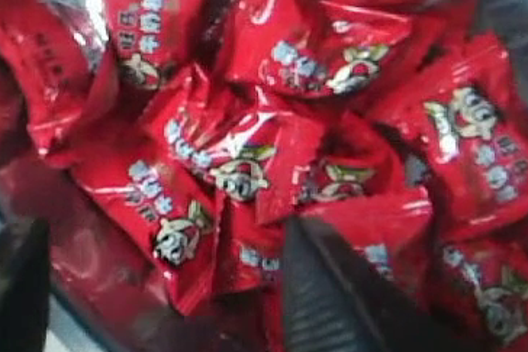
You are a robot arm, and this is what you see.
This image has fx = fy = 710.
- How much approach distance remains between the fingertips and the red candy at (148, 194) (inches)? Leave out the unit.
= 1.6
